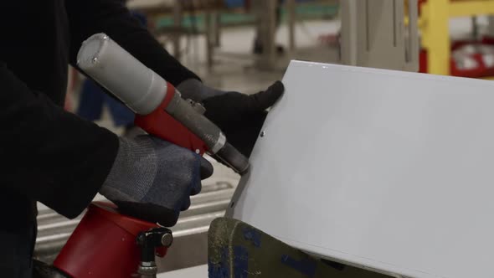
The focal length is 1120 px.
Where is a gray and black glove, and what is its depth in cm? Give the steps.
Location: (154, 179)
Opposite edges: (103, 184), (212, 172)
Apparent span = √((212 - 103)² + (184 - 172)²) = 110 px
Actual span ≈ 14.5 cm
Depth = focal length · actual span / apparent span = 1120 · 14.5 / 110 = 147.6 cm
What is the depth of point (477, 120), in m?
1.46
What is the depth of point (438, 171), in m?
1.47
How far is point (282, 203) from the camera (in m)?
1.60
